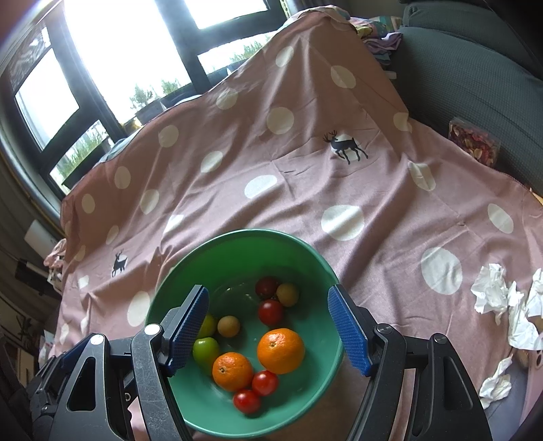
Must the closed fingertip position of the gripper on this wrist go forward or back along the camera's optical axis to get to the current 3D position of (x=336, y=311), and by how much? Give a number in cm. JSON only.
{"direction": "back", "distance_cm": 2.6}

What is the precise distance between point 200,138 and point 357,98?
406 mm

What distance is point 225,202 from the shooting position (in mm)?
404

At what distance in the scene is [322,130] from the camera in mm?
410

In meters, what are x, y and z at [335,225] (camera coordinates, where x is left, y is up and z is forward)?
(-0.092, 0.011, 0.287)

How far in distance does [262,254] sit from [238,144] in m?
0.350

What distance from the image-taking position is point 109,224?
21.12 inches

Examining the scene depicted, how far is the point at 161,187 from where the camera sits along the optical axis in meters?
0.490

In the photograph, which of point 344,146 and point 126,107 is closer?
point 344,146

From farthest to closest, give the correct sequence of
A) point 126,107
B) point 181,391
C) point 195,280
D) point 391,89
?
1. point 126,107
2. point 391,89
3. point 195,280
4. point 181,391

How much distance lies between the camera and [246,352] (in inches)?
8.24

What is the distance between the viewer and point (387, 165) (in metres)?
0.343

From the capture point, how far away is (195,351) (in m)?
0.196

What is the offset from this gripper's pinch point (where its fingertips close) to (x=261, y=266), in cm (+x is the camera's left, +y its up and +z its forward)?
(1.2, -0.4, 12.3)

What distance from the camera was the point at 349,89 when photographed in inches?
14.30

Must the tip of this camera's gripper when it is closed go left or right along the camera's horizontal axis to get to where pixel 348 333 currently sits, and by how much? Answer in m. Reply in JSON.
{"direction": "right", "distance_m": 0.035}

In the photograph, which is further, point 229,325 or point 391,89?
point 391,89

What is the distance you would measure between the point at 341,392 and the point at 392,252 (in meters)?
0.178

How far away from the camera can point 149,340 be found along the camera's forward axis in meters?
0.065

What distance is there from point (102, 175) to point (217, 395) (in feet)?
2.235

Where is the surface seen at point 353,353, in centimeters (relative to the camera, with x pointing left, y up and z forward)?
(-3.6, -5.3, 7.6)

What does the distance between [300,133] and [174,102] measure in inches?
40.73

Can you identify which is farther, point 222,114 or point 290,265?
point 222,114

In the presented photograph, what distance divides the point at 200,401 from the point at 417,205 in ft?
1.285

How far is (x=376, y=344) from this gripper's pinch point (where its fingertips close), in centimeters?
7.4

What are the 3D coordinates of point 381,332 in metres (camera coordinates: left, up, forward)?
(-0.046, -0.041, 0.070)

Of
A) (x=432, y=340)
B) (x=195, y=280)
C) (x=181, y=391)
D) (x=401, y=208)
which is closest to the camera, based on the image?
(x=432, y=340)
